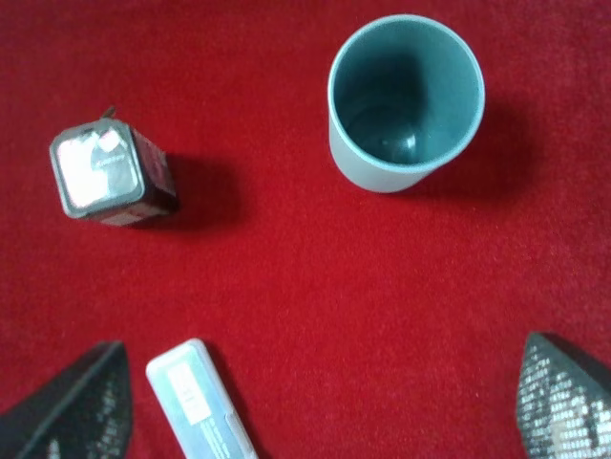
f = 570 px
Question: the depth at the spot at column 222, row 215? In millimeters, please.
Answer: 369 millimeters

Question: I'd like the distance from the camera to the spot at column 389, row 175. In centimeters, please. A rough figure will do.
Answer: 28 centimeters

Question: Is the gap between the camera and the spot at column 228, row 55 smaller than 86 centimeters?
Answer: yes

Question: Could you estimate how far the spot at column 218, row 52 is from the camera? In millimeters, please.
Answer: 378 millimeters

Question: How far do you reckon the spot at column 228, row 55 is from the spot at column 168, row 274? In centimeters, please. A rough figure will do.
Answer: 15 centimeters

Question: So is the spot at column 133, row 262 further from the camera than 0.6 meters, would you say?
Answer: no

